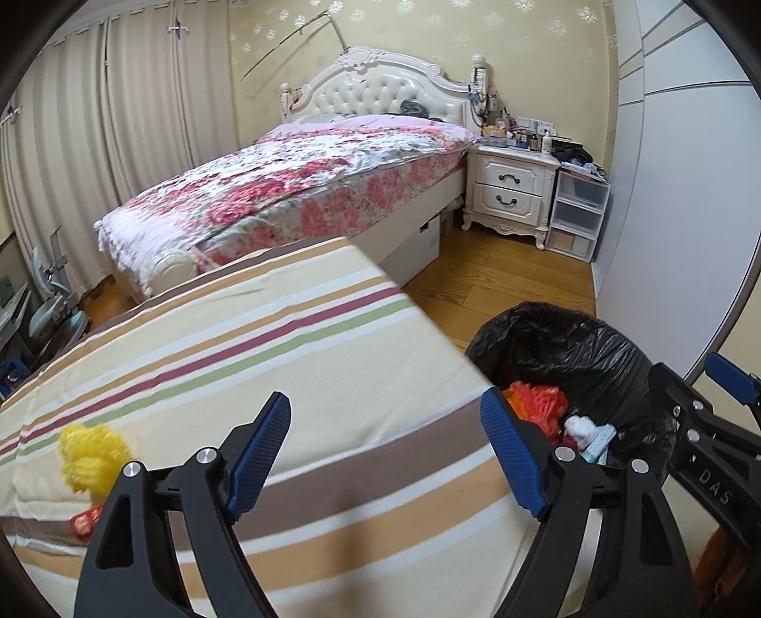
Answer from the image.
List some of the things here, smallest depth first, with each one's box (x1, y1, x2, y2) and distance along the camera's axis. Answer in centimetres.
- bed: [0, 239, 537, 618]; 13.3 cm
- black trash bag: [466, 303, 677, 483]; 29.0 cm
- red plastic bag: [503, 381, 568, 440]; 29.2 cm
- bed: [96, 47, 479, 302]; 87.0 cm
- white storage box: [557, 170, 609, 212]; 123.0 cm
- white storage box: [380, 215, 440, 287]; 134.3 cm
- white storage box: [551, 197, 603, 239]; 136.9 cm
- white nightstand: [462, 145, 560, 250]; 145.0 cm
- white storage box: [546, 228, 595, 262]; 150.3 cm

